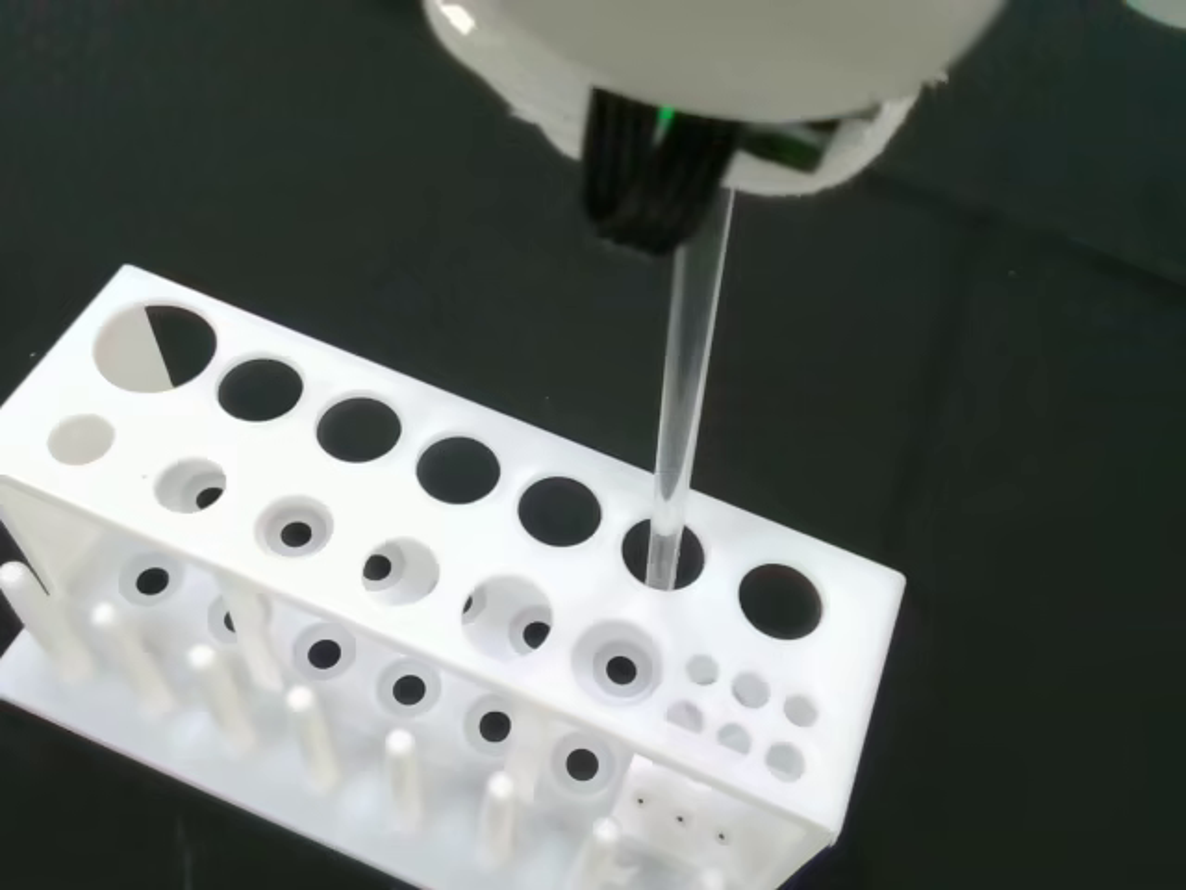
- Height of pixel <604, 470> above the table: 0.091 meters
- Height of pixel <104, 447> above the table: 0.080 meters
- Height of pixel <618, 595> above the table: 0.091 meters
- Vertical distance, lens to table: 0.352 meters
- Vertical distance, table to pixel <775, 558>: 0.090 meters
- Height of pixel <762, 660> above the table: 0.092 meters
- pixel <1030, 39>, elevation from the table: 0.000 meters
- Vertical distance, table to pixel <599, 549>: 0.091 meters
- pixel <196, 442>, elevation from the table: 0.090 meters
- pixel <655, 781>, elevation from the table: 0.017 meters
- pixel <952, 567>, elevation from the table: 0.000 meters
